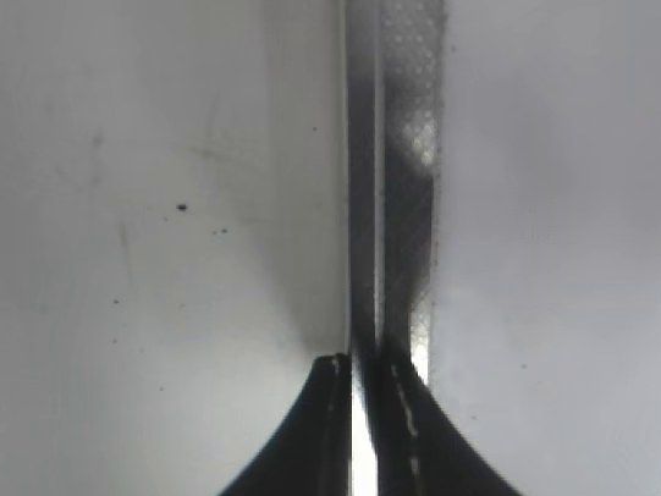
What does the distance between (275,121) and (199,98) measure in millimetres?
13

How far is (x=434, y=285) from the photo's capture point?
11.6 centimetres

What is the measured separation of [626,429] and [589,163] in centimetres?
6.1

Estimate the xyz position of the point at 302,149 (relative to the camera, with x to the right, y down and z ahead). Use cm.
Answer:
(-0.5, -1.8, 10.7)

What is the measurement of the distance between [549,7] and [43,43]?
83mm

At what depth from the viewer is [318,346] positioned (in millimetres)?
124

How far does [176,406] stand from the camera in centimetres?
12.7

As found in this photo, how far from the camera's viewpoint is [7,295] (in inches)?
4.66

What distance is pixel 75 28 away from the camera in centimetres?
10.0

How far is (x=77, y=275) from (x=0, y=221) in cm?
1.6

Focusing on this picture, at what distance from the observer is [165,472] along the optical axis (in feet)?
0.441

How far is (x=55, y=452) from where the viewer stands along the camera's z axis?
5.23 inches

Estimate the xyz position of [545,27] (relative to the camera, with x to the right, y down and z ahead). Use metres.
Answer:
(0.035, -0.036, 0.097)

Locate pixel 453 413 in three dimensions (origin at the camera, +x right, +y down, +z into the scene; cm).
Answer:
(2.6, 3.5, 12.8)

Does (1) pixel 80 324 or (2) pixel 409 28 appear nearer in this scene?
(2) pixel 409 28

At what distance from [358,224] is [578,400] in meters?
0.061

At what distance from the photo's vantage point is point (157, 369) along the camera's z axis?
124mm

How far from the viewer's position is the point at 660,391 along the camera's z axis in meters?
0.126
